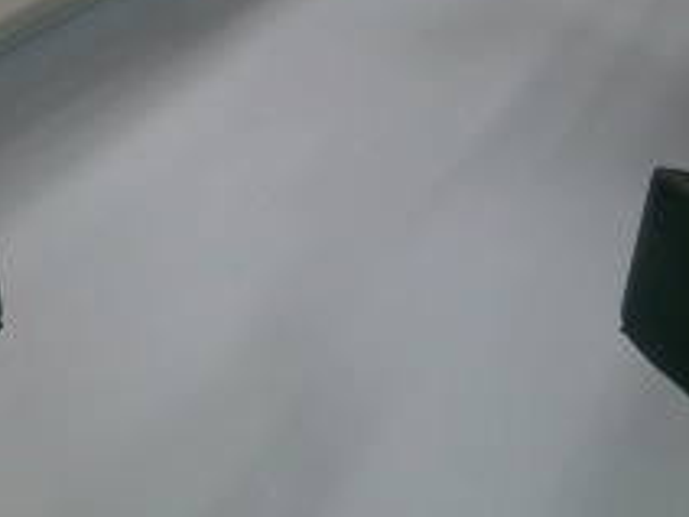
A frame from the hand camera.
Operator: Tell me the distance between the surface at column 69, row 4 and the surface at column 177, row 499. (in cm) No need to be exact. Return JSON.
Robot: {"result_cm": 20}
Operator: If I'm looking through this camera, how far away is the surface at column 261, row 238, in cm? No need to be exact. Return JSON.
Robot: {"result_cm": 23}
Operator: I'm checking: the surface at column 69, row 4 further than 20cm from the camera? Return JSON.
Robot: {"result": true}
Operator: Compare the surface at column 177, row 499 with the surface at column 4, row 4: which one is closer to the camera? Return JSON.
Robot: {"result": "surface at column 177, row 499"}
